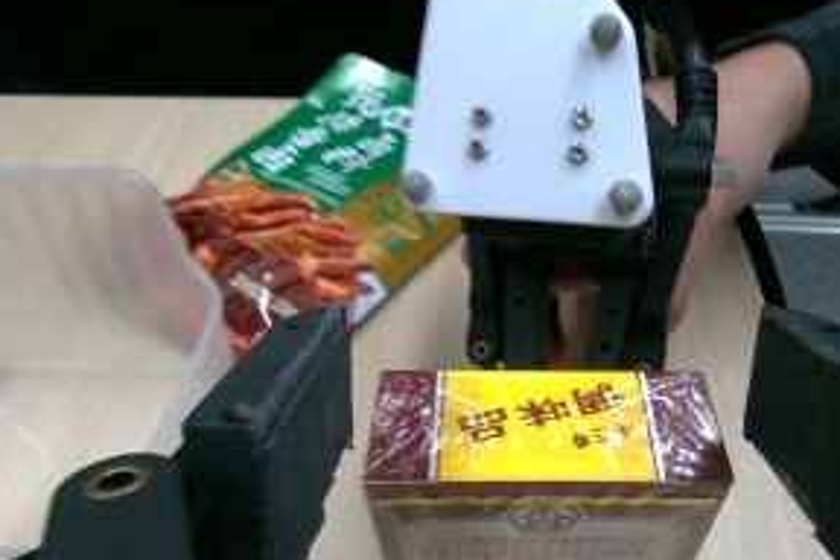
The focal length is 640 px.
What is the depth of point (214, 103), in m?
0.44
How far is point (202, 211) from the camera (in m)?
0.33
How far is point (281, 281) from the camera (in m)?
0.29
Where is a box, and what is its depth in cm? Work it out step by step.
Position in the image: (549, 476)
Opposite edges: (371, 514), (716, 514)
Span in the image = 716 - 371 = 345 px
Actual span ≈ 4.8 cm
Distance from the camera = focal length × actual span / span in the image = 640 × 4.8 / 345 = 8.9 cm
